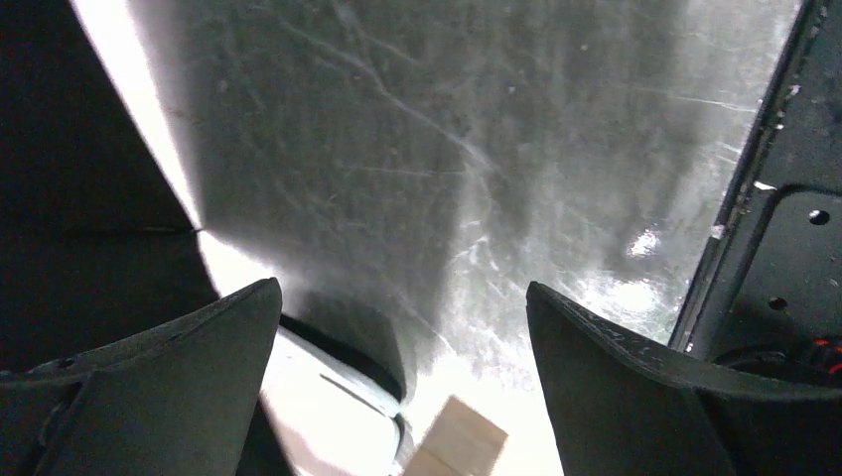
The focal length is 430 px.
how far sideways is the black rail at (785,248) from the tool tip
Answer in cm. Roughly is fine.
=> Roughly 16 cm to the right.
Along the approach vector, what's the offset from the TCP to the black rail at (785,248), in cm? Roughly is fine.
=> Approx. 3 cm.
